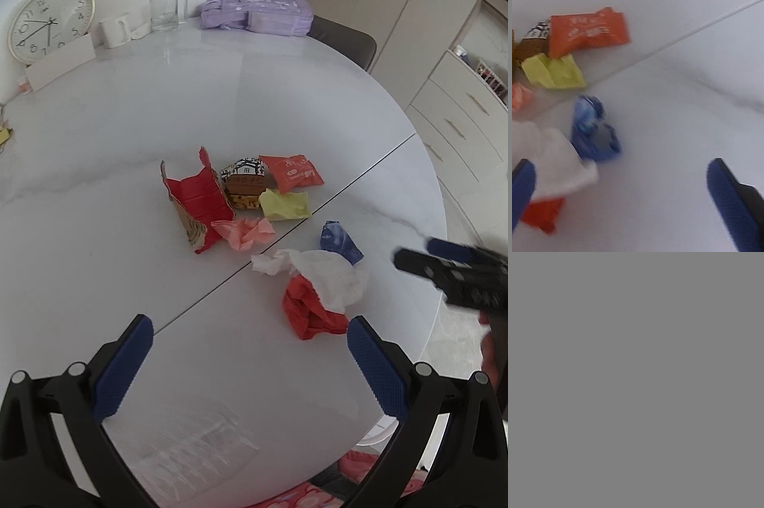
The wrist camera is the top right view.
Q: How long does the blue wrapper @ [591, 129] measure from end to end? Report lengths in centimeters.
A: 5.3 centimeters
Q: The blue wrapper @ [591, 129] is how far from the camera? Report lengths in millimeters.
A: 181 millimeters
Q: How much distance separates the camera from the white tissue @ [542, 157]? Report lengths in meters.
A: 0.168 meters
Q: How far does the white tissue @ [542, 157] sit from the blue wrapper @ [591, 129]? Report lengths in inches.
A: 1.7 inches
